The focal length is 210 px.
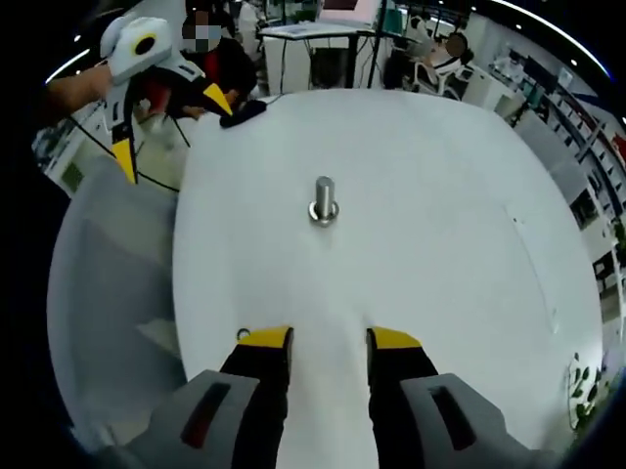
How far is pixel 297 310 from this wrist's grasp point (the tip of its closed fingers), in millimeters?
89

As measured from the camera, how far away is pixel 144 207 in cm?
21.7

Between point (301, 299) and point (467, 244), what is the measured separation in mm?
242

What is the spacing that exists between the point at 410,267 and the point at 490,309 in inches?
5.72

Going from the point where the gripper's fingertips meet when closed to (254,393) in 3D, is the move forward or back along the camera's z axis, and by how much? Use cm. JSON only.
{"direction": "back", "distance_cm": 7.1}

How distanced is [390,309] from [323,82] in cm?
208.5

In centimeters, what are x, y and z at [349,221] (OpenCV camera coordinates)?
(3.7, -2.3, 25.9)

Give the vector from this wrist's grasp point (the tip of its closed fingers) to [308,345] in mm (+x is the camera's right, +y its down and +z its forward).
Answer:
(-16, 46, 67)

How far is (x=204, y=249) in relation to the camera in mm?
237

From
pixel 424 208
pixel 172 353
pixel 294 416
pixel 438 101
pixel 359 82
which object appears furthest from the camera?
pixel 359 82

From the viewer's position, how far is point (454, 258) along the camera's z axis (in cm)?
23.9

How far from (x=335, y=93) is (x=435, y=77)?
1774 mm

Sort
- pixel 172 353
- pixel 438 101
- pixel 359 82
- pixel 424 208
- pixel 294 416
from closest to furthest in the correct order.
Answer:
pixel 294 416, pixel 172 353, pixel 424 208, pixel 438 101, pixel 359 82

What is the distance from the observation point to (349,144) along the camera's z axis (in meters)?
0.331

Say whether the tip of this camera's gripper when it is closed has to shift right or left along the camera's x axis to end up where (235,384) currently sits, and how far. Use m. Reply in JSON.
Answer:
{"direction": "left", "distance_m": 0.034}

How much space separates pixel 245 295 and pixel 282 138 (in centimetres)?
27.2

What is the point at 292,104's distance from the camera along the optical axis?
0.400m

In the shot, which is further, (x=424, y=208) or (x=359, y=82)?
(x=359, y=82)

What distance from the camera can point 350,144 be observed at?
33.1 cm

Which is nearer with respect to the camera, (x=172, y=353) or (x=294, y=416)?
(x=294, y=416)

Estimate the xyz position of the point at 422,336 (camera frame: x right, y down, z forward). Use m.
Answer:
(0.113, 0.109, 0.195)

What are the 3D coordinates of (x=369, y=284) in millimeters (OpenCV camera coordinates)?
(54, 50, 223)

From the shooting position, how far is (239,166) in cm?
30.2

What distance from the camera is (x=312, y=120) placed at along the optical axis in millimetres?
364

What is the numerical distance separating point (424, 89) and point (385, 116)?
1.833m

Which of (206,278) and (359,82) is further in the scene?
(359,82)

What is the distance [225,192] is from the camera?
27.8cm
